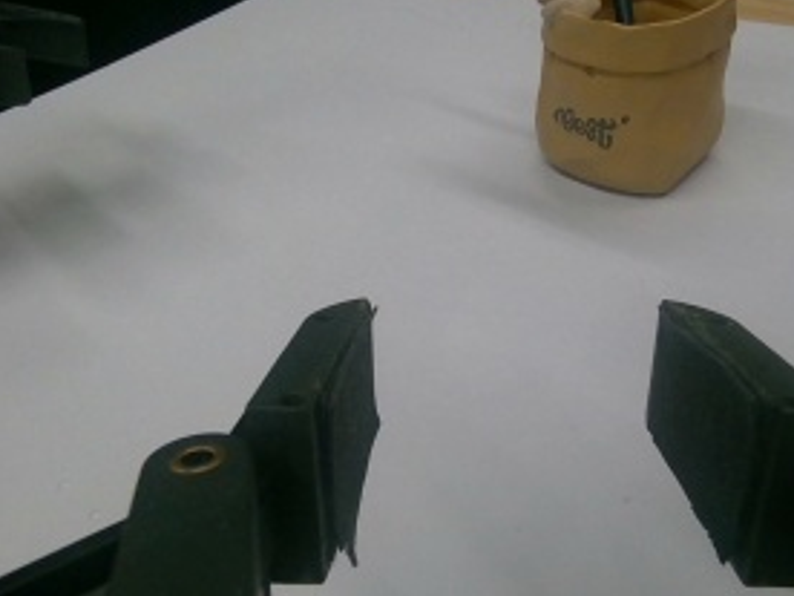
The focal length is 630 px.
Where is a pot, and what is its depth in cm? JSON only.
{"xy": [634, 87], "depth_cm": 24.6}
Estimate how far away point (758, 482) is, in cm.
7.4
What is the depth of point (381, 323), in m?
0.26
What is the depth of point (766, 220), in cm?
25.9
